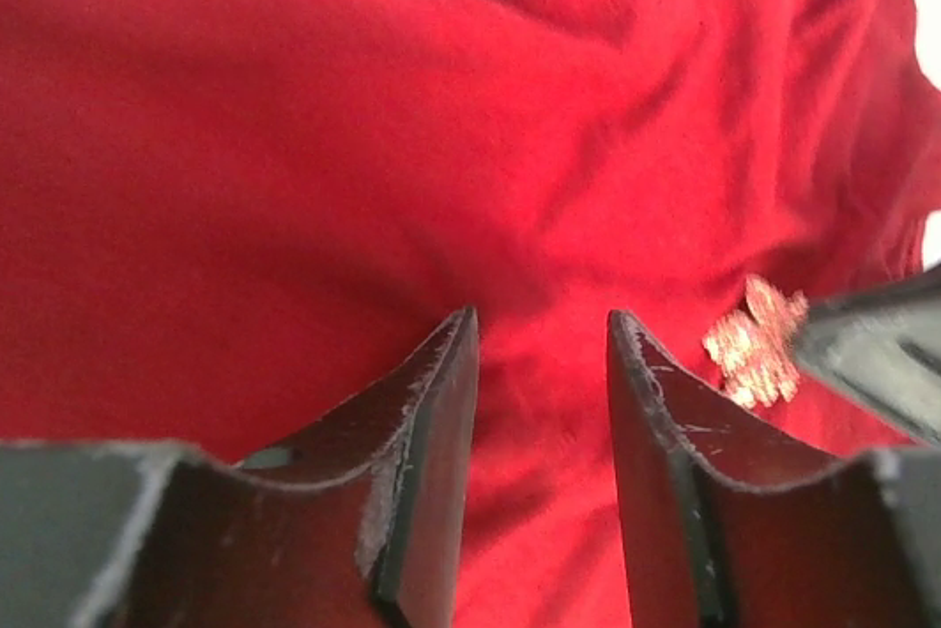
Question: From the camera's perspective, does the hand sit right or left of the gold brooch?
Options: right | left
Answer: left

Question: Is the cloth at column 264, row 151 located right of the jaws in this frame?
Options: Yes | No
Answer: No

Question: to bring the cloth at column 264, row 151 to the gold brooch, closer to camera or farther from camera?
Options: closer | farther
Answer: farther

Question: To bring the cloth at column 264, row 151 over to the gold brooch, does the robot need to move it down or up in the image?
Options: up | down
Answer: down

